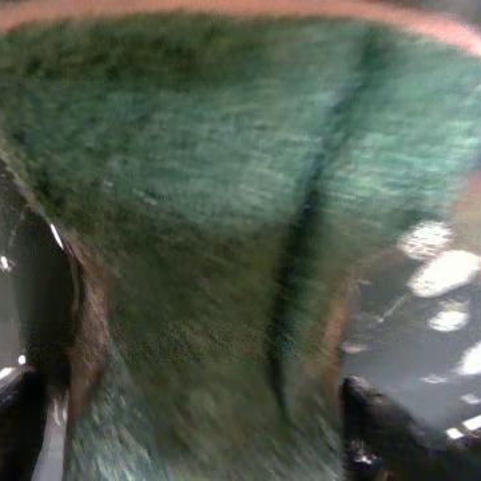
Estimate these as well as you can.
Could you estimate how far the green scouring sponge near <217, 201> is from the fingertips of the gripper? Measured at the fingertips, my distance to the green scouring sponge near <217, 201> is 5.0 cm.
